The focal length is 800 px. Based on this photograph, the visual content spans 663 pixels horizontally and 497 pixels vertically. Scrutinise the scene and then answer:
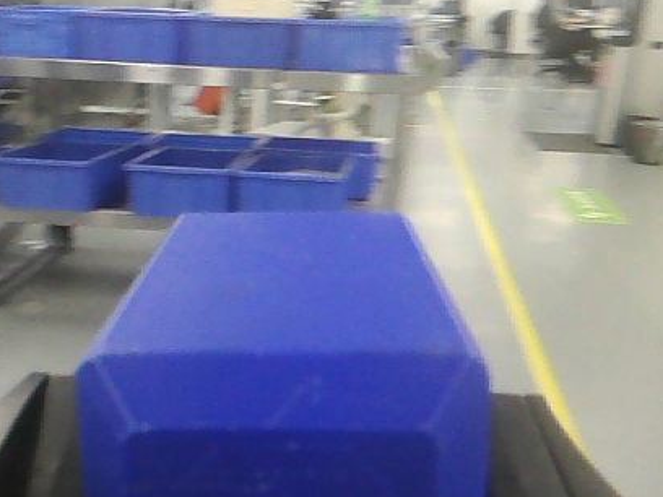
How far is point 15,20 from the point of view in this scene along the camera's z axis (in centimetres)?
248.2

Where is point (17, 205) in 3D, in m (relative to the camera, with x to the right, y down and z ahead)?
(-1.040, -0.144, 2.588)

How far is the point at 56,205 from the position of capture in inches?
101.04

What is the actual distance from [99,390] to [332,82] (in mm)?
2424

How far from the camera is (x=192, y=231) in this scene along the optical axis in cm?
13.5

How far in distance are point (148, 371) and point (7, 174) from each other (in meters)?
2.697

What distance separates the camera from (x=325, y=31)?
244.4 centimetres

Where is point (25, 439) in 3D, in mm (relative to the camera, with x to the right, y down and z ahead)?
(-35, 22, 90)

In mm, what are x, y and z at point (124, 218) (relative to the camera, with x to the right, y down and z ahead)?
(-668, -98, 2543)

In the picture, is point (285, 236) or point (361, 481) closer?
point (361, 481)

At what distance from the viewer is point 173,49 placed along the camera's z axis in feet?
8.104

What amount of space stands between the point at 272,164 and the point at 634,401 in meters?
1.397

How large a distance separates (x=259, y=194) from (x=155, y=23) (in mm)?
609

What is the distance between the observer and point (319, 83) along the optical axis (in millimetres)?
2462

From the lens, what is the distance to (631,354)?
2.612 meters

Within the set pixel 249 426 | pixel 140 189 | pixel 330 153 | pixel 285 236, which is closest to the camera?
pixel 249 426

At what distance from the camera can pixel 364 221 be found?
0.140m

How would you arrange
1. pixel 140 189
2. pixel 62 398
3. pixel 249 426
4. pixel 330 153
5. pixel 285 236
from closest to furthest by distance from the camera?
pixel 249 426, pixel 62 398, pixel 285 236, pixel 140 189, pixel 330 153

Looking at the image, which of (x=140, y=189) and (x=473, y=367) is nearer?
(x=473, y=367)

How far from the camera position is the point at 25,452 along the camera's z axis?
0.089 meters

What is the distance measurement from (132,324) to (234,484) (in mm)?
23

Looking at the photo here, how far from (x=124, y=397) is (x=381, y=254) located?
48mm
